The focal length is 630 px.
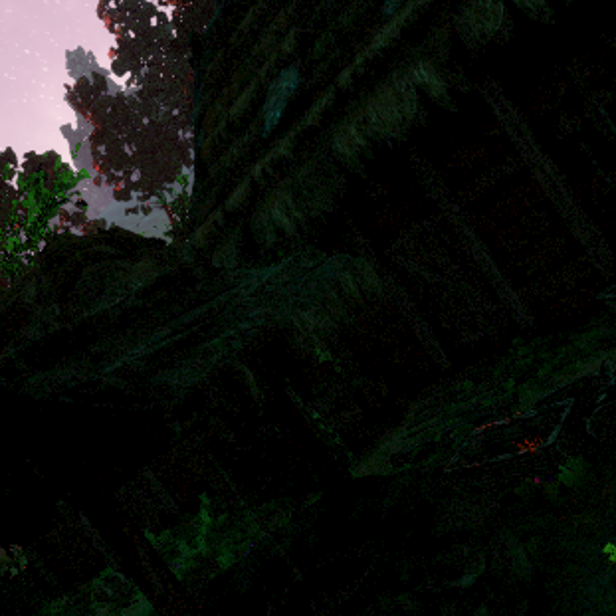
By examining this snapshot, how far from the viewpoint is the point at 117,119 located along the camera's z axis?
188ft

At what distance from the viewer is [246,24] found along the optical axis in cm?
1245

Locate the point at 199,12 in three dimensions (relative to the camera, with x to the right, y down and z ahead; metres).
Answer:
(-8.40, -20.73, 48.87)

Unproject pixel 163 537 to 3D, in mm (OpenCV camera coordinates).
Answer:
(-2620, 4111, 10593)

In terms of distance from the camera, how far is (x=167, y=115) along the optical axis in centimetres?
6019

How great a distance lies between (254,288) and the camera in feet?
12.8

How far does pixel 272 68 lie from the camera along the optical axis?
35.9 feet

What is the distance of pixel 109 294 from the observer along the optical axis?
1148 centimetres

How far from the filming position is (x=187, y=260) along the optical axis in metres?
4.64

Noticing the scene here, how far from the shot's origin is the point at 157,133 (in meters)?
58.5

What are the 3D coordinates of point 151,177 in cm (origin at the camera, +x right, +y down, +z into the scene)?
(-1386, -1087, 5533)

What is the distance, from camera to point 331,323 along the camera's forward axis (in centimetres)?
356
